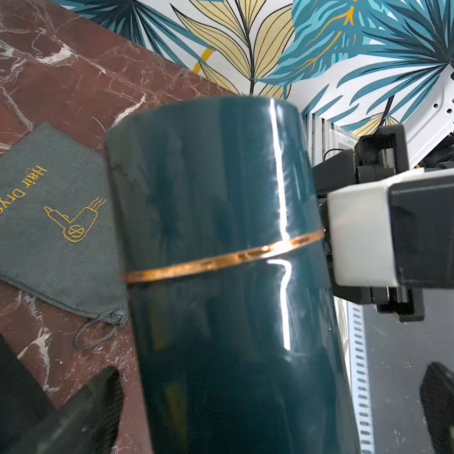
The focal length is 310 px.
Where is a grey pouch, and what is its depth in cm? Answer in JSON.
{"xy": [26, 224], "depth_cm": 39.3}
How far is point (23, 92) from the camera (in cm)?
48.0
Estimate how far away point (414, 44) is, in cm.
65.9
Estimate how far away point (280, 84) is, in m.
0.760
